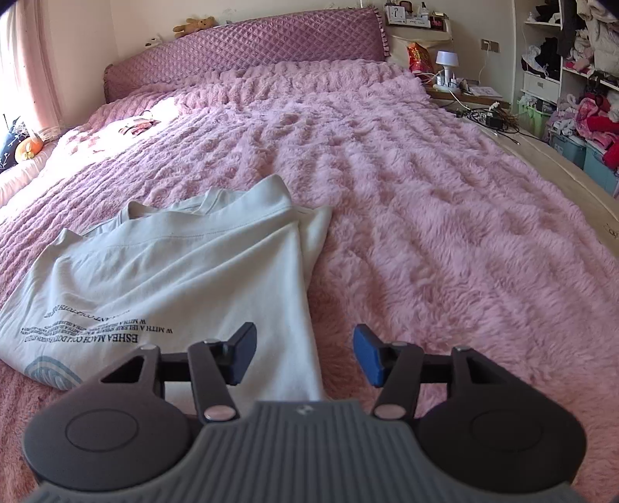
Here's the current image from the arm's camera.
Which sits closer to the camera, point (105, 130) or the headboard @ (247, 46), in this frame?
point (105, 130)
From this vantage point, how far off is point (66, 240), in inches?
15.5 inches
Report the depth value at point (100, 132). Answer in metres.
1.222 metres
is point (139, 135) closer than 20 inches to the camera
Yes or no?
no
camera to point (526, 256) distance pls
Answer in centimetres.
23.5 centimetres
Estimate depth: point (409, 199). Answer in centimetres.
35.8 centimetres
